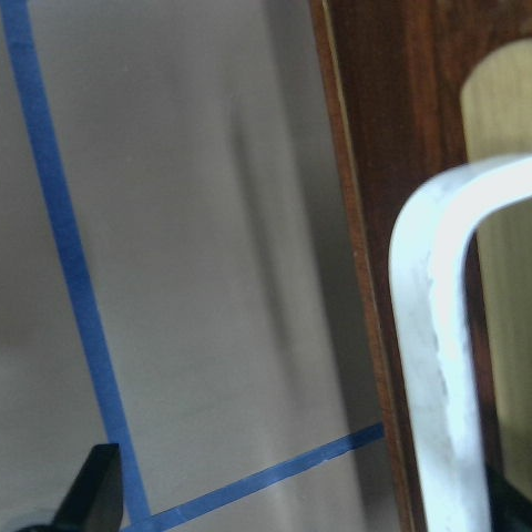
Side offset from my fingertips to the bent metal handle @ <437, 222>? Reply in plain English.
That's 3.5 cm to the right.
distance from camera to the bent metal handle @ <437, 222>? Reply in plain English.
Depth: 12.0 cm.
